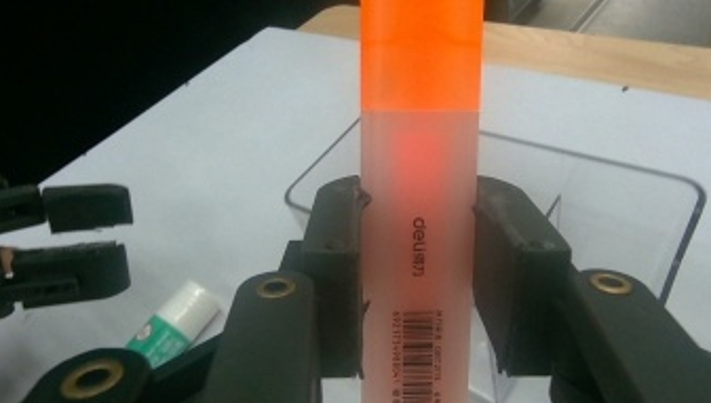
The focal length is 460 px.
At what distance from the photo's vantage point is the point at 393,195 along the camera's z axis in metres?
0.083

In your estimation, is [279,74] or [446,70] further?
[279,74]

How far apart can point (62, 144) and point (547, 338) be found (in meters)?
0.696

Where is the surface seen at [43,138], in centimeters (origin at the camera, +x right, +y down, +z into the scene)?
(-39.5, -8.0, 60.7)

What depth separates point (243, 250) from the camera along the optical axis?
1.004 feet

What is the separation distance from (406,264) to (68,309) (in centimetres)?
30.2

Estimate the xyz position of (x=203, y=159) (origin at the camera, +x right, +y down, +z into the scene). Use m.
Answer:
(-0.126, -0.035, 0.393)

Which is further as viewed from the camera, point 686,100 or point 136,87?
point 136,87

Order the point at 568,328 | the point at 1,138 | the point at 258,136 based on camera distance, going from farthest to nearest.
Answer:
the point at 1,138
the point at 258,136
the point at 568,328

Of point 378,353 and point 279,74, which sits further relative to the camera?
point 279,74

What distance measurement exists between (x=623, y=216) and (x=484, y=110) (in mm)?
207

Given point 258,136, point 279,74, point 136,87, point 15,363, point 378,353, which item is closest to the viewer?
point 378,353

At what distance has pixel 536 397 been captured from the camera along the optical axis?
0.626ft

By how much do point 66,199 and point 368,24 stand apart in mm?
230

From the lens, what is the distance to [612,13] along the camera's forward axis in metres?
1.704

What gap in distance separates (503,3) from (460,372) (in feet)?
5.690

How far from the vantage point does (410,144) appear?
82mm

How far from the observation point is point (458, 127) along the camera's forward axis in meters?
0.084

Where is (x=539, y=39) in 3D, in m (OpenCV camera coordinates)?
(0.176, -0.155, 0.433)

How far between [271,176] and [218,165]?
0.055 metres

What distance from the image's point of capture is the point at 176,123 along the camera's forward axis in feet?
1.461

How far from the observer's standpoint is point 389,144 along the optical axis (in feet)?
0.270

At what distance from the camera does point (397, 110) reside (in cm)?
8.2
